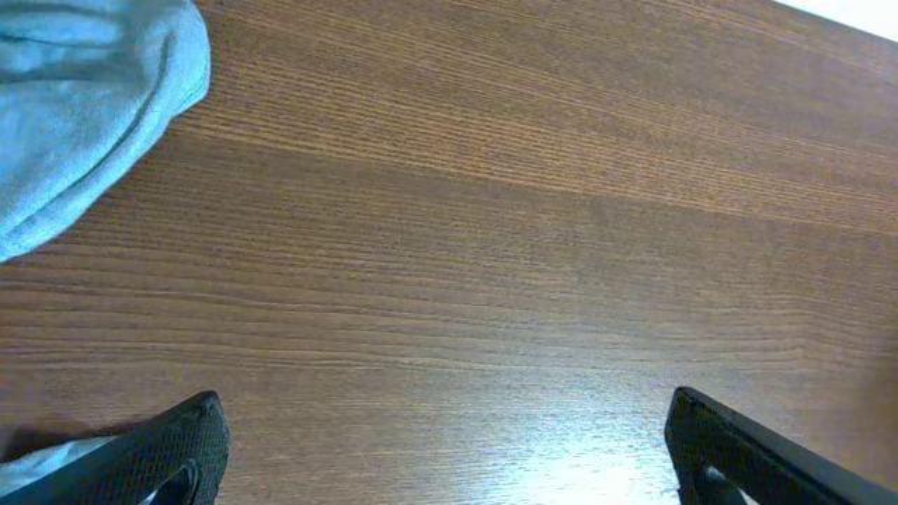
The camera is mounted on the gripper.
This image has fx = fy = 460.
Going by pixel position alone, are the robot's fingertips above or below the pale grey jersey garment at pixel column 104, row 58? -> below
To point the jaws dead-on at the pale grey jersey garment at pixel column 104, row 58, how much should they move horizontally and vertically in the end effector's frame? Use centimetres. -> left by 14.3; up by 6.3
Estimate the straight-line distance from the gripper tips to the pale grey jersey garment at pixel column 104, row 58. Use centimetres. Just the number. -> 20.4
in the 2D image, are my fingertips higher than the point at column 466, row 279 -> no
